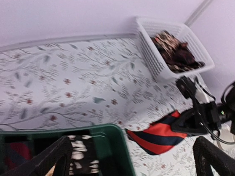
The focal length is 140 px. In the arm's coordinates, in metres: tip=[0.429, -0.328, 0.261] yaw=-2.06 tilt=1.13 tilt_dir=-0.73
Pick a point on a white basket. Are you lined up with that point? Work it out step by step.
White basket: at (152, 54)
Where the gripper would land if lowered straight down: (90, 154)
Offset right in the picture ≈ 0.163 m
Offset up in the picture ≈ 0.309 m
Picture right, in the arm's axes = (cos(yaw), sin(yaw)) = (cos(-2.06), sin(-2.06)) = (-0.470, -0.883)
Picture up, in the arm's axes = (-sin(yaw), cos(yaw)) = (0.883, -0.470)
Move = offset right · picture right + offset up · picture up = 0.163 · (-0.470, -0.883) + 0.309 · (0.883, -0.470) = (0.196, -0.289) m
Goal = tip + move = (0.429, -0.328) + (0.196, -0.289) = (0.625, -0.617) m
Distance to move = √(0.196² + (-0.289)²) = 0.349 m
Lined up (within 0.02 m)? 0.349 ≥ 0.02, so no
